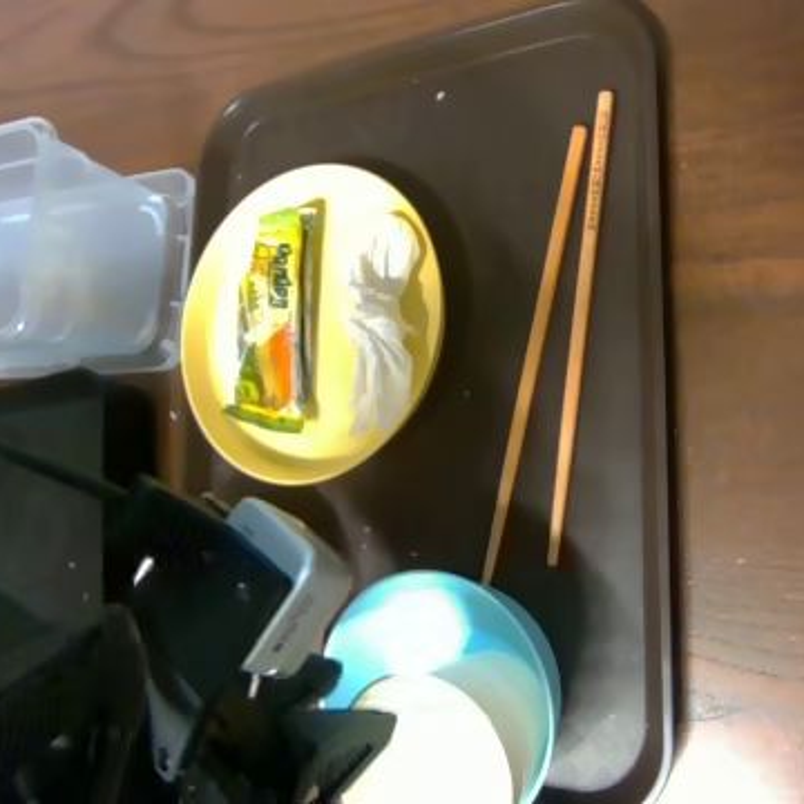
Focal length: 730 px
gripper needs to avoid the chopstick at [577, 132] — move left or right?
(A) left
(B) right
-> A
Direction check: does moving the plate at [291, 458] to the chopstick at [577, 132] mean going left or right in the image?
(A) left
(B) right
-> B
what side of the black tray at [450, 112] is the gripper on, horizontally speaking, in this image?
(A) left
(B) right
-> B
To steer the gripper away from the chopstick at [577, 132], which vertical direction in the image is correct?
(A) up
(B) down
-> B
